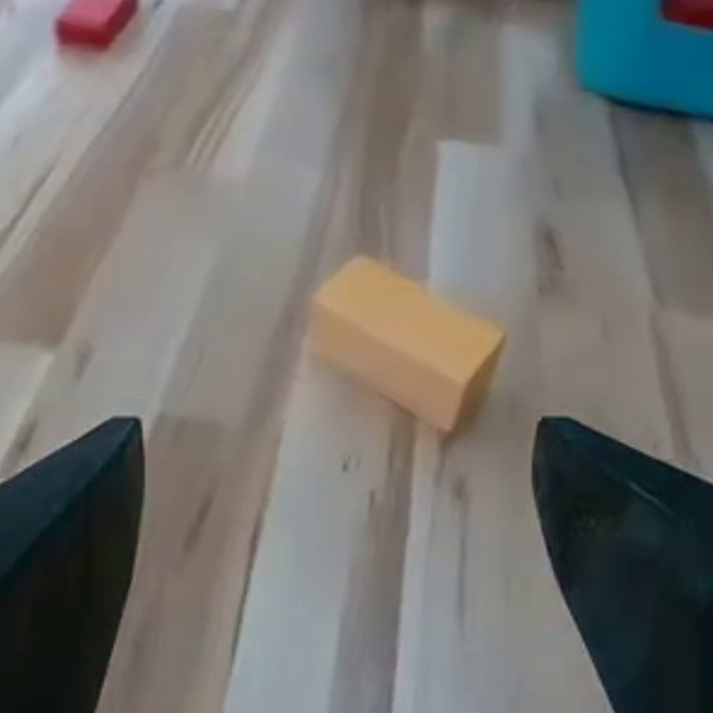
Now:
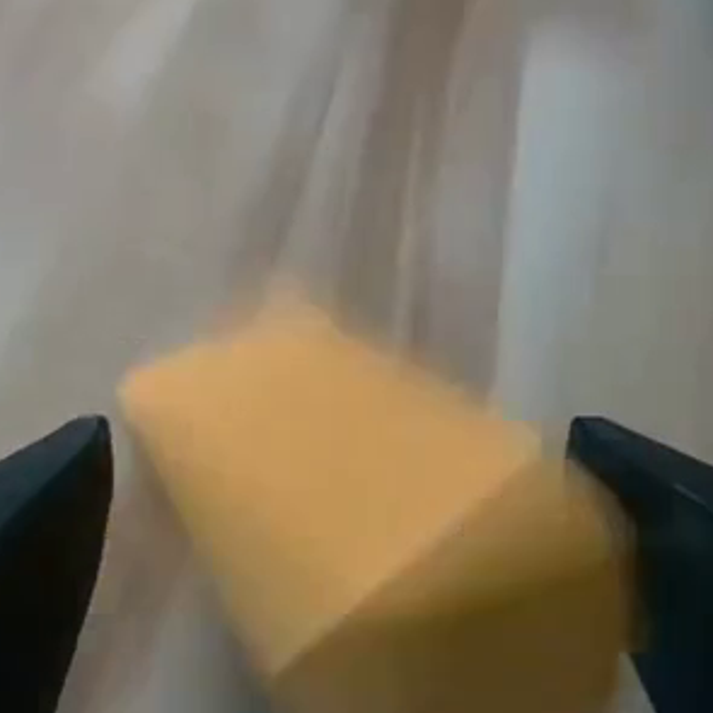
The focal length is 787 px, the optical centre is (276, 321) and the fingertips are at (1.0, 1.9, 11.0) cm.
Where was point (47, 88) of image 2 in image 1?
[196, 174]
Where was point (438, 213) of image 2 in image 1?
[397, 227]
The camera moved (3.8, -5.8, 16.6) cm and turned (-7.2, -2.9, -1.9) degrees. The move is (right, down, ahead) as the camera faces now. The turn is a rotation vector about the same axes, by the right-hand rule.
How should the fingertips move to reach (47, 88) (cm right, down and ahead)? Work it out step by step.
Same point in image 1: (196, 174)
Lens distortion: small
With the camera's turn undone = (196, 174) rotated by (7.2, 2.9, 1.9) degrees = (241, 67)
Shift in x = 241 − 47 = 194 px
Pixels from centre = 241 − 276 = -35 px
Depth = (focal length × move right − pixels from centre × move ahead) ÷ shift = (787 × 3.8 − (-35) × 16.6) ÷ 194 = (2990.6 − (-581)) ÷ 194 = 3571.6 ÷ 194 = 18.4 cm
Right of the camera = (x − centre x) × depth ÷ focal length = (47 − 276) × 18.4 ÷ 787 = -5.4 cm
Down from the camera = (y − centre y) × depth ÷ focal length = (88 − 321) × 18.4 ÷ 787 = -5.4 cm
From the fingertips = (right, down, depth) − fingertips = (-5.4, -5.4, 18.4) − (1.0, 1.9, 11.0) = (-6.4, -7.3, 7.4) cm
Is that point where the fingertips would close? no
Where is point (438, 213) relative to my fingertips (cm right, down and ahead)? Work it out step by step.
Same point in image 1: (397, 227)
Lens distortion: small
With the camera's turn undone = (397, 227) rotated by (7.2, 2.9, 1.9) degrees = (446, 128)
Shift in y = 128 − 213 = -85 px
Pixels from centre = 128 − 321 = -193 px
Depth = (focal length × move down − pixels from centre × move ahead) ÷ shift = (787 × (-5.8) − (-193) × 16.6) ÷ (-85) = (-4564.6 − (-3203.8)) ÷ (-85) = -1360.8 ÷ (-85) = 16.0 cm
Right of the camera = (x − centre x) × depth ÷ focal length = (438 − 276) × 16.0 ÷ 787 = 3.3 cm
Down from the camera = (y − centre y) × depth ÷ focal length = (213 − 321) × 16.0 ÷ 787 = -2.2 cm
From the fingertips = (right, down, depth) − fingertips = (3.3, -2.2, 16.0) − (1.0, 1.9, 11.0) = (2.3, -4.1, 5.0) cm
Is that point where the fingertips would close? no
